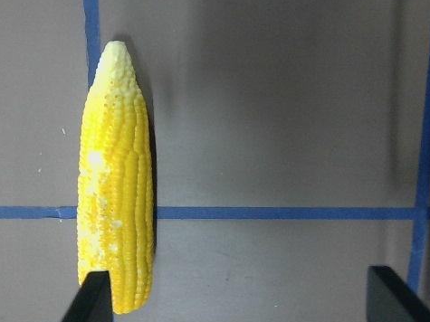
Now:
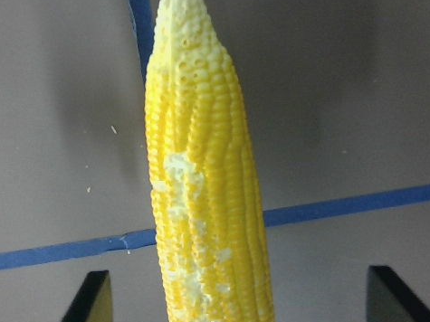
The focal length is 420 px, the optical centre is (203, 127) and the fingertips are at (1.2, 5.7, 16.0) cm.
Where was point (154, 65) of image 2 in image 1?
[91, 93]
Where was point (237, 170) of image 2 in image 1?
[133, 169]
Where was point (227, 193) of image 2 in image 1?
[124, 182]
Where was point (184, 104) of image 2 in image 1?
[104, 121]
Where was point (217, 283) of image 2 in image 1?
[110, 243]
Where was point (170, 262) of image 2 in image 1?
[82, 225]
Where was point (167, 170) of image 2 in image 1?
[88, 162]
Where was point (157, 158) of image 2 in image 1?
[84, 154]
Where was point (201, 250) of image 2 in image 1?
[101, 219]
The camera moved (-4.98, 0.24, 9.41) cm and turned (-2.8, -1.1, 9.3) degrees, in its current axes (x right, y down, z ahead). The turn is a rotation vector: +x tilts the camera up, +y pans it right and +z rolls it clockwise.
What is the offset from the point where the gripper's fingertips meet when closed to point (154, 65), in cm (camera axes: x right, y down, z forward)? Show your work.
Same point in image 1: (91, 93)
Lens distortion: small
Corrected for the turn = (91, 93) rotated by (2.8, 1.1, -9.3) degrees = (93, 90)
Disparity in x = 93 - 154 = -61 px
Pixels from centre = 93 - 203 = -110 px
Depth = (focal length · move right - pixels from centre · move ahead) / disparity = (420 · (-4.98) - (-110) · 9.41) / (-61) = (-2091.6 - (-1035.1)) / (-61) = -1056.5 / (-61) = 17.3 cm
Right of the camera = (x - centre x) · depth / focal length = (154 - 203) · 17.3 / 420 = -2.0 cm
Down from the camera = (y - centre y) · depth / focal length = (65 - 127) · 17.3 / 420 = -2.6 cm
Offset = (right, down, depth) - fingertips = (-2.0, -2.6, 17.3) - (1.2, 5.7, 16.0) = (-3.2, -8.3, 1.3) cm
If I closed now, would that point be between the fingertips? no
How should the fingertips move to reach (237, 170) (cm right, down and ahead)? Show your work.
Same point in image 1: (133, 169)
Lens distortion: small
Corrected for the turn = (133, 169) rotated by (2.8, 1.1, -9.3) degrees = (147, 158)
Disparity in x = 147 - 237 = -90 px
Pixels from centre = 147 - 203 = -56 px
Depth = (focal length · move right - pixels from centre · move ahead) / disparity = (420 · (-4.98) - (-56) · 9.41) / (-90) = (-2091.6 - (-526.96)) / (-90) = -1564.64 / (-90) = 17.4 cm
Right of the camera = (x - centre x) · depth / focal length = (237 - 203) · 17.4 / 420 = 1.4 cm
Down from the camera = (y - centre y) · depth / focal length = (170 - 127) · 17.4 / 420 = 1.8 cm
Offset = (right, down, depth) - fingertips = (1.4, 1.8, 17.4) - (1.2, 5.7, 16.0) = (0.2, -3.9, 1.4) cm
If I closed now, would that point be between the fingertips? no
